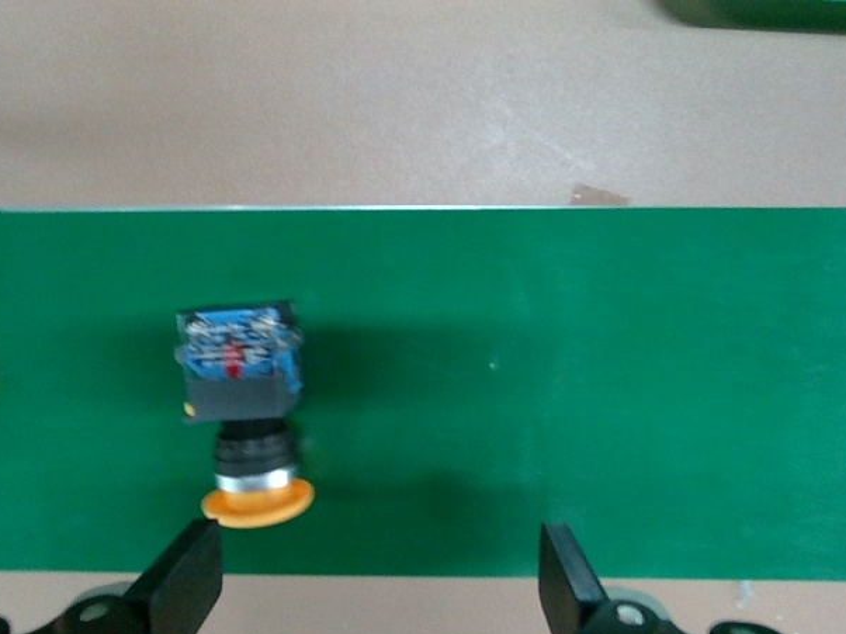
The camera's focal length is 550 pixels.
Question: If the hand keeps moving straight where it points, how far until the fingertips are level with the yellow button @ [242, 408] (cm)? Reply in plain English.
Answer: Looking down the gripper's axis, the fingertips are behind the yellow button @ [242, 408] by 2.7 centimeters.

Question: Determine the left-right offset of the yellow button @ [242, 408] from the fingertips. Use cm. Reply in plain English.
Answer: To be in line with the yellow button @ [242, 408], the fingertips should slide 5.0 centimeters left.

